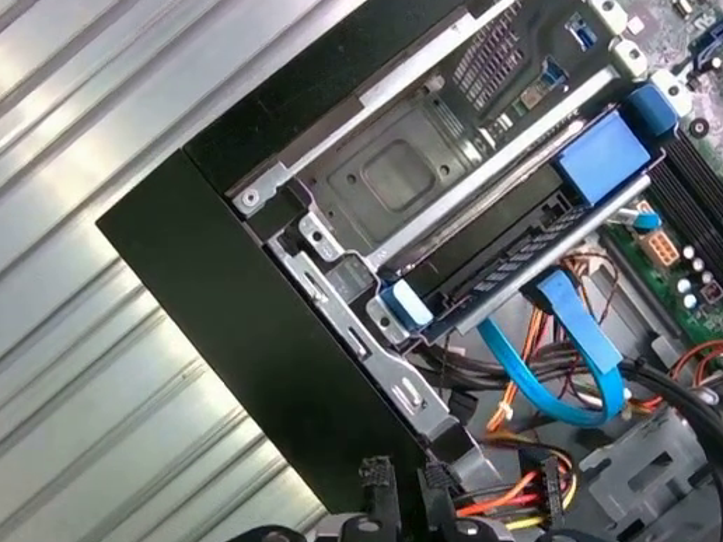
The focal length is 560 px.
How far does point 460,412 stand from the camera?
29.0 centimetres

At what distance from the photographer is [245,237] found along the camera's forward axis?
0.173 metres

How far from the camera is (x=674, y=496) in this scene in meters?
0.346

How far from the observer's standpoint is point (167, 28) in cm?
34.8

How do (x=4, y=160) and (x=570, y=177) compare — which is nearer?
(x=570, y=177)

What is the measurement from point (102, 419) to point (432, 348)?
0.719 ft

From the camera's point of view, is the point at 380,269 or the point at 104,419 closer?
the point at 380,269

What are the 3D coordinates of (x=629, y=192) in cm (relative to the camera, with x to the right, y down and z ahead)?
(9.8, -2.9, 20.2)

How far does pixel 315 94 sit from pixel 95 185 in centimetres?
23.6

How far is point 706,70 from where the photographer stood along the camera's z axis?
33.8 cm

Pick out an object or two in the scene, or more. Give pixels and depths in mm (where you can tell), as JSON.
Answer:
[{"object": "disk", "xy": [514, 263], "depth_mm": 198}, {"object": "metal drive cage", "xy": [394, 175], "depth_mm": 352}, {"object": "flat blue cable", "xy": [582, 349]}]

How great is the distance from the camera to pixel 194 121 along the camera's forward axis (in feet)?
1.148

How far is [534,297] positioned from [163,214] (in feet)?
0.382

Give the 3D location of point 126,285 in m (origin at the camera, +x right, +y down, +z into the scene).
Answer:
(-0.150, 0.009, 0.353)

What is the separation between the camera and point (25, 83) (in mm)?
346

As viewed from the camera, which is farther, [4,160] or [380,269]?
[4,160]

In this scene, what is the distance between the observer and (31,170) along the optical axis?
34.9 cm

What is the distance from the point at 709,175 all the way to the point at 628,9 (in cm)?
11.4
